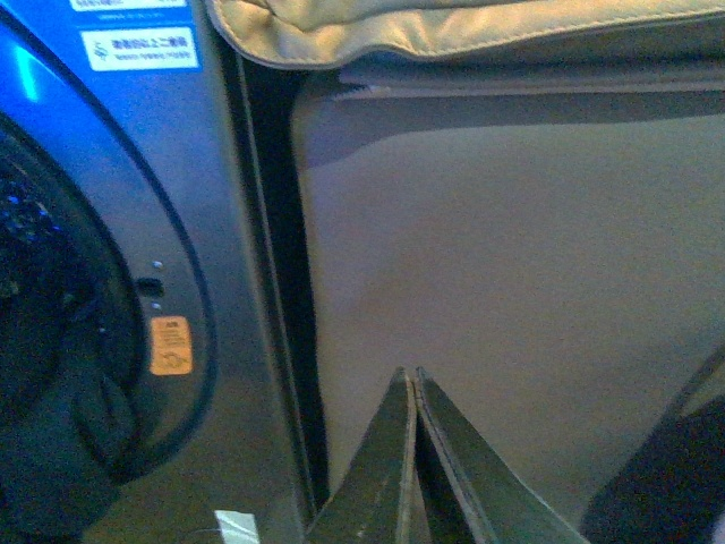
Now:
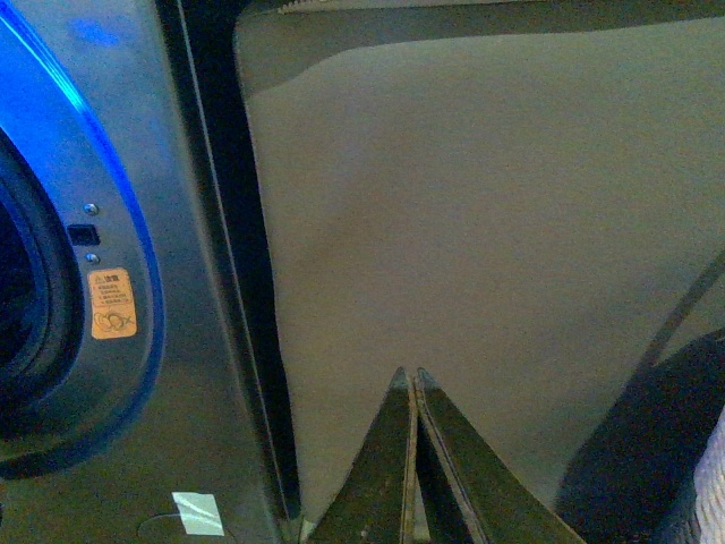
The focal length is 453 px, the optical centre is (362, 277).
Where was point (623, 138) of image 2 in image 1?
[645, 216]
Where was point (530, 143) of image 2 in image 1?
[557, 218]
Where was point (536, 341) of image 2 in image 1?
[559, 391]
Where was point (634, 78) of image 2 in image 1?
[657, 165]
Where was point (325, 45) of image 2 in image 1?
[372, 131]
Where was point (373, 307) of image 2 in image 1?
[406, 355]
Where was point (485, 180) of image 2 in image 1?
[514, 249]
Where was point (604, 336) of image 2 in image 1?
[624, 388]
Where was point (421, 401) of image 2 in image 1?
on the gripper
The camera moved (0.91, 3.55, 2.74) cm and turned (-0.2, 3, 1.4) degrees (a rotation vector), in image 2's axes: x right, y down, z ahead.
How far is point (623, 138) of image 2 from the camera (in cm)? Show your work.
In image 1: (645, 216)
Lens distortion: small
Corrected for the turn = (645, 216) rotated by (0.2, -3, -1.4) degrees = (612, 210)
Shift in y = 210 − 138 = 72 px
Pixels from centre = 210 − 277 = -67 px
Depth = (focal length × move down − pixels from centre × move ahead) / shift = (453 × 3.55 − (-67) × 2.74) / 72 = (1608.15 − (-183.58)) / 72 = 1791.73 / 72 = 24.9 cm
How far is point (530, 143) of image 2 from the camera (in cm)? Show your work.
In image 1: (557, 218)
Lens distortion: small
Corrected for the turn = (557, 218) rotated by (0.2, -3, -1.4) degrees = (528, 213)
Shift in y = 213 − 143 = 70 px
Pixels from centre = 213 − 277 = -64 px
Depth = (focal length × move down − pixels from centre × move ahead) / shift = (453 × 3.55 − (-64) × 2.74) / 70 = (1608.15 − (-175.36)) / 70 = 1783.51 / 70 = 25.5 cm
